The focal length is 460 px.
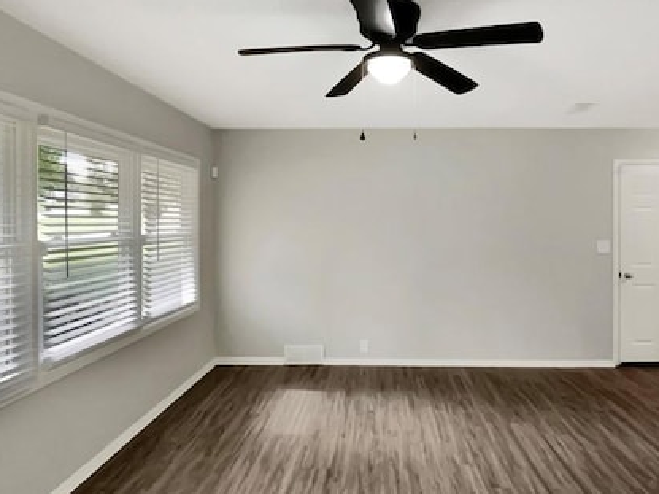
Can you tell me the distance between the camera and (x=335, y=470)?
8.91 feet

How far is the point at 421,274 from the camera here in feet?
15.6

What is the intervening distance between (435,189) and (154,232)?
2.71m

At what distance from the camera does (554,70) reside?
2.89 m

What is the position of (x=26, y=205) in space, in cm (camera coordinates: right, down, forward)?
(-145, -19, 240)

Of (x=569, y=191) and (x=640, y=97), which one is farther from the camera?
(x=569, y=191)

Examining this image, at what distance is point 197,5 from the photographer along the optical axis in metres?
2.18

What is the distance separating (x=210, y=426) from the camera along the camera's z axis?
135 inches

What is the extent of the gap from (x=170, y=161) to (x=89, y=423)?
2053 millimetres

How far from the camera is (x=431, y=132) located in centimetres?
479

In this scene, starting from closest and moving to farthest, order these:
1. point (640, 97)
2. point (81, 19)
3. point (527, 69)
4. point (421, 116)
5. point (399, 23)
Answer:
point (399, 23) < point (81, 19) < point (527, 69) < point (640, 97) < point (421, 116)

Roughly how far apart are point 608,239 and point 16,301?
4.92 m

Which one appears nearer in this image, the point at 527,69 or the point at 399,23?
the point at 399,23

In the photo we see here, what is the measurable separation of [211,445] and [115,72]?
2.50 m

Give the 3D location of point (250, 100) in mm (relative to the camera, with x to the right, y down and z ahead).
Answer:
(-597, -1126, 3751)

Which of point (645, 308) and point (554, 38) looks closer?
point (554, 38)

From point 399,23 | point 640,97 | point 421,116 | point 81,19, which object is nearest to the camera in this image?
point 399,23

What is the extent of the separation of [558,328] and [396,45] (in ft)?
12.3

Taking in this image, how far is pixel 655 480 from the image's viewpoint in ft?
8.00

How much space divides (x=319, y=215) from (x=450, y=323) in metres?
1.77

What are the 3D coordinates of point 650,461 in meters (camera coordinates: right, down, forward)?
(2.02, 1.35, 2.65)

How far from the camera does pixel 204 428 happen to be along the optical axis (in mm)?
3398

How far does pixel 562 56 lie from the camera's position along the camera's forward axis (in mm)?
2645
